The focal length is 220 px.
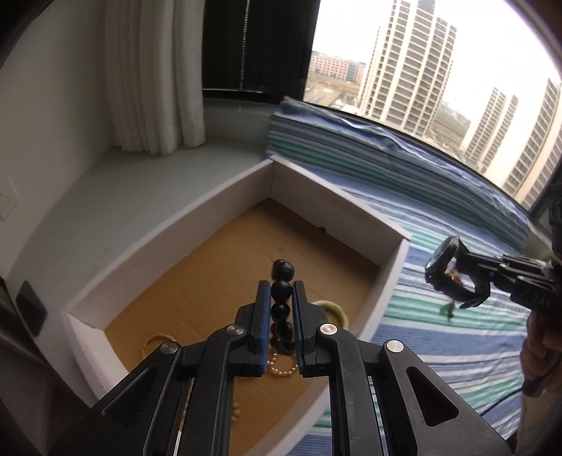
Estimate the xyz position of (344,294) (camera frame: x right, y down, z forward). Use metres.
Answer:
(0.109, 0.104, 0.339)

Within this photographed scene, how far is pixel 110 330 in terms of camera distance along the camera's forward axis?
0.244 m

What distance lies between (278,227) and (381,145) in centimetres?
36.8

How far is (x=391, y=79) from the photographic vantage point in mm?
492

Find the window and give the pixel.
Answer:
(404, 76)

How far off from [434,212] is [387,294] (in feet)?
1.476

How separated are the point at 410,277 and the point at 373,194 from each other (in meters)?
0.248

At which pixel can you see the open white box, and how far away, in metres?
(225,196), 0.354 metres

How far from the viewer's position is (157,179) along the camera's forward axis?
497mm

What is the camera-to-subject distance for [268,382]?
0.243m

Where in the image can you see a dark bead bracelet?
(282,288)

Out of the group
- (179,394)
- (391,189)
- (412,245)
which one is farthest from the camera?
(391,189)

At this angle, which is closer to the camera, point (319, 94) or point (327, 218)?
point (327, 218)

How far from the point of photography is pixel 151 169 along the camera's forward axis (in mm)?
520

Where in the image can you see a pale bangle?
(334, 309)

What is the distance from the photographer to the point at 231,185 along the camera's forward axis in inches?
13.67

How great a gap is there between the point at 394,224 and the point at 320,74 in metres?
0.539

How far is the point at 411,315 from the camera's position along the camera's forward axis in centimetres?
32.2

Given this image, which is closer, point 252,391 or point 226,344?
point 226,344

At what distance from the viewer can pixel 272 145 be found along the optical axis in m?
0.586

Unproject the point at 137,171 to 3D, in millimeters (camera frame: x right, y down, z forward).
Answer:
(-412, -176, 514)
